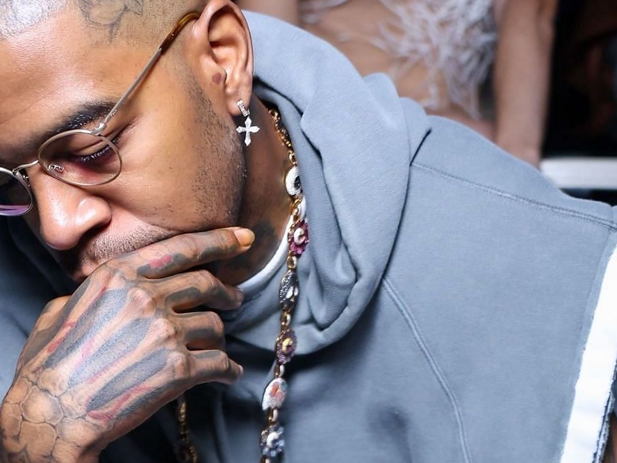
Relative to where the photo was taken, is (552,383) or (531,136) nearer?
(552,383)

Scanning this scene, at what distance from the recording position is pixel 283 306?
1.16 meters

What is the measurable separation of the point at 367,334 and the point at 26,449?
0.35 meters

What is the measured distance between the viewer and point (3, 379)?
3.94ft

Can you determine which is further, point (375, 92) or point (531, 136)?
point (531, 136)

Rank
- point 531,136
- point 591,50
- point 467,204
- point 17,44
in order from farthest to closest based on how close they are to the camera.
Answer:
point 591,50
point 531,136
point 467,204
point 17,44

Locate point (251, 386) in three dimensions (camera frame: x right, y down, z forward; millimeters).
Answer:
(-60, 163, 1186)

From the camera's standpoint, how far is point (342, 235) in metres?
1.10

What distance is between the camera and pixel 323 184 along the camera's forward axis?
1138 mm

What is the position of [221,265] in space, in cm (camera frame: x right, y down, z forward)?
(-9, 3, 112)

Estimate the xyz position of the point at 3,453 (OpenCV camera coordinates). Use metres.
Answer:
(-0.28, 0.20, 1.02)

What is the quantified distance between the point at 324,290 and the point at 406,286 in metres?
0.08

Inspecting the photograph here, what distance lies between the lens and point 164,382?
3.25 ft

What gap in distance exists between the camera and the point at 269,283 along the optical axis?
1.16m

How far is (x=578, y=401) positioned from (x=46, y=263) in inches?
21.9

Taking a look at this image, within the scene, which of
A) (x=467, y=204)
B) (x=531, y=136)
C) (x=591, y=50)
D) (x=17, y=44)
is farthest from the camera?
(x=591, y=50)

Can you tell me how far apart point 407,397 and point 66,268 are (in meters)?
0.36

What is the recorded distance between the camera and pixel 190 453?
1.22 m

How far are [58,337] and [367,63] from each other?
53.5 inches

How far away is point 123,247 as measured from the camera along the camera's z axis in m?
1.04

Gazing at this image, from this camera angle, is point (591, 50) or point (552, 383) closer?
point (552, 383)

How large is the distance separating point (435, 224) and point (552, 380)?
19 cm

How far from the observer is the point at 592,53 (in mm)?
2682
